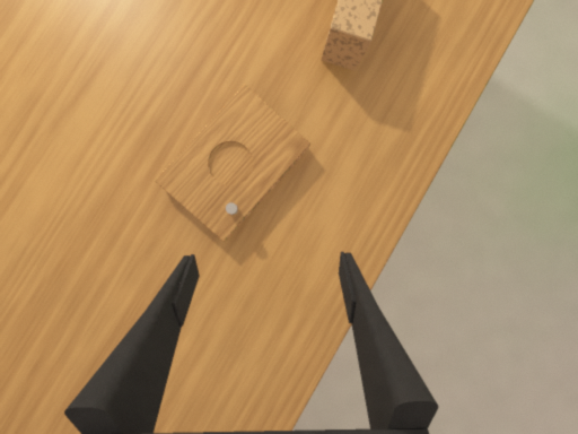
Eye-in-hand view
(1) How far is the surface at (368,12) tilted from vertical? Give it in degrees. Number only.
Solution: 90
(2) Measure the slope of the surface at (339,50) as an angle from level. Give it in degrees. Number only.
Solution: 90
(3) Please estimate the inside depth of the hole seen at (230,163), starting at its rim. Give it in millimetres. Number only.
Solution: 3
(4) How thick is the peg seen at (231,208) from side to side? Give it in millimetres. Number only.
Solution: 9
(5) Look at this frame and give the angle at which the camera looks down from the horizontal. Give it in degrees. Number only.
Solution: 86
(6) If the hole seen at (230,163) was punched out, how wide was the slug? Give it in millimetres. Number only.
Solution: 37
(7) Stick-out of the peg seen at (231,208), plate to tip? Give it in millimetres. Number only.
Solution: 11
